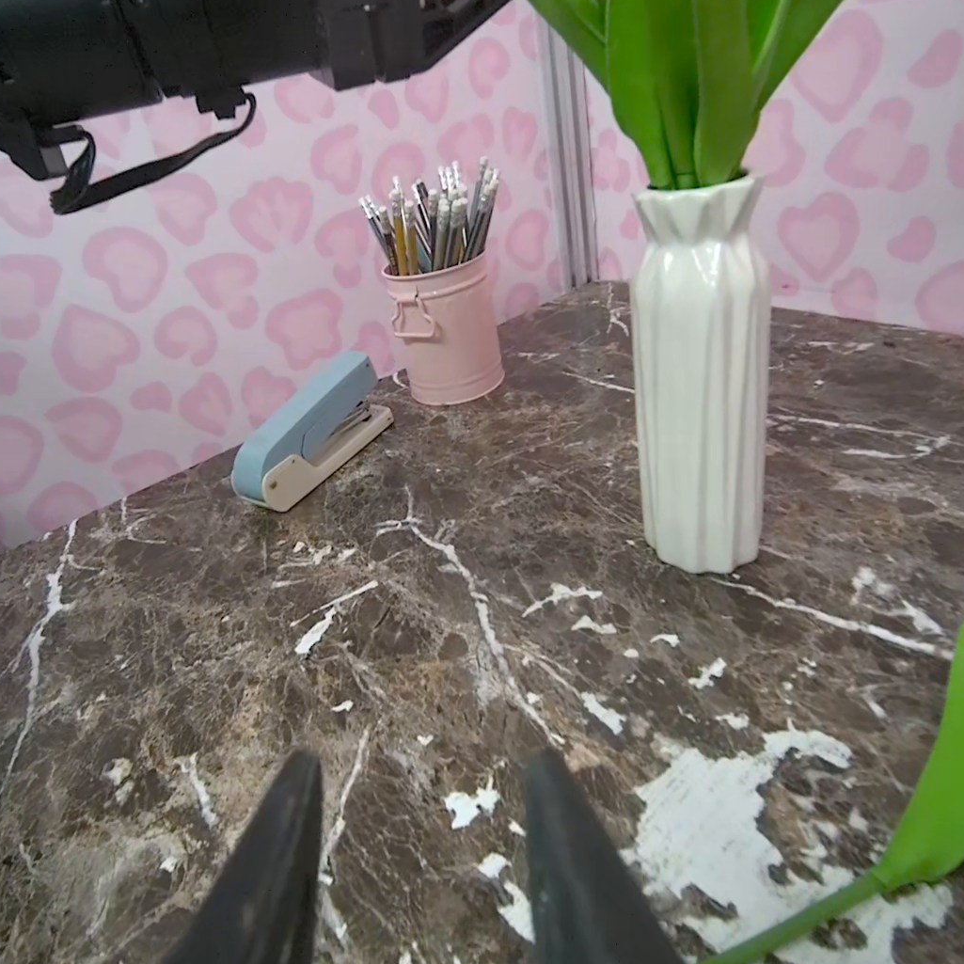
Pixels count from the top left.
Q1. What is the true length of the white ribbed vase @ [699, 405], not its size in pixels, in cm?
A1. Around 17.8 centimetres, longest side.

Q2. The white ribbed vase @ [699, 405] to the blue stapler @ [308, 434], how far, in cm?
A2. The distance is about 29.1 centimetres.

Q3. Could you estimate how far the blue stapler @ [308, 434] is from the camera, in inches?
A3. 19.1 inches, roughly.

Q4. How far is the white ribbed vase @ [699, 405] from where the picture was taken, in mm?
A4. Approximately 288 millimetres.

